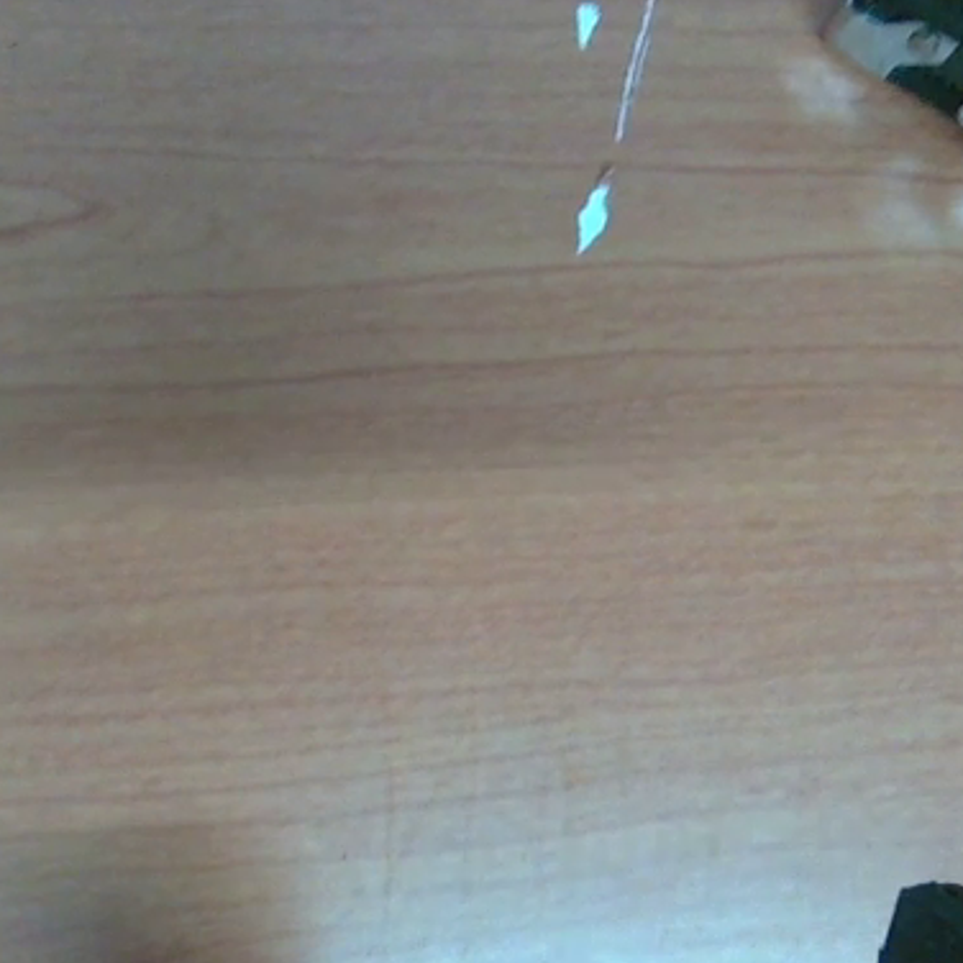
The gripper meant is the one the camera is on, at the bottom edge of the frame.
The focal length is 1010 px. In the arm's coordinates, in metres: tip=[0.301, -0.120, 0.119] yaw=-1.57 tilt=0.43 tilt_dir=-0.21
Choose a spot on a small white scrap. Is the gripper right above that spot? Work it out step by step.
Small white scrap: pixel (590, 14)
Going straight down, the gripper lands at: (375, 746)
Offset right in the image ≈ 0.043 m
Offset up in the image ≈ 0.147 m
Image right, in the arm's axes = (cos(yaw), sin(yaw)) = (cos(-1.57), sin(-1.57)) = (0.001, -1.000)
Image up, in the arm's axes = (-sin(yaw), cos(yaw)) = (1.000, 0.001)
Move = offset right · image right + offset up · image up = 0.043 · (0.001, -1.000) + 0.147 · (1.000, 0.001) = (0.147, -0.043) m
Target = tip + move = (0.301, -0.120) + (0.147, -0.043) = (0.448, -0.163) m
Distance to move = √(0.147² + (-0.043)²) = 0.153 m
Lined up (within 0.02 m)? 0.153 ≥ 0.02, so no
